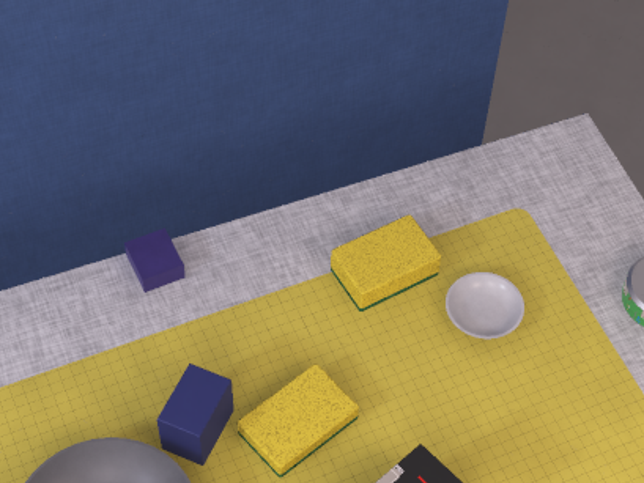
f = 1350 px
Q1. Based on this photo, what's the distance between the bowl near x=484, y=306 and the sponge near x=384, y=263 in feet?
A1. approximately 0.4 ft

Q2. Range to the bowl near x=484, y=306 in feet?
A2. approximately 4.7 ft

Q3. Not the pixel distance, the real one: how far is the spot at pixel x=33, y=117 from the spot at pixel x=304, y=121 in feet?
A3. approximately 1.2 ft

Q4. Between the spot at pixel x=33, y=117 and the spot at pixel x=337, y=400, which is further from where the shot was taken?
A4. the spot at pixel x=33, y=117

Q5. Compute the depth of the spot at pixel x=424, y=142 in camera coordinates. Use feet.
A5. approximately 6.4 ft

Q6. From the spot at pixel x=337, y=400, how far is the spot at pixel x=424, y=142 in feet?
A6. approximately 2.2 ft

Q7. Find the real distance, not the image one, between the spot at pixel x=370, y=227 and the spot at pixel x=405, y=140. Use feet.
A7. approximately 1.4 ft

